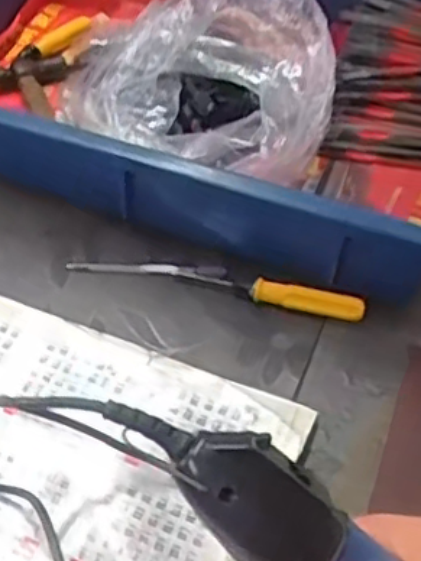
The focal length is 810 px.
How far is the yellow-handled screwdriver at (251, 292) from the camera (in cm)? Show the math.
Opposite edges: (66, 264), (364, 318)
Actual size across the line of sight ≈ 20.0 cm
Size in the image = √((364 − 66)² + (318 − 264)²) = 303 px
Depth = focal length × actual size ÷ size in the image = 810 × 20.0 ÷ 303 = 53.5 cm
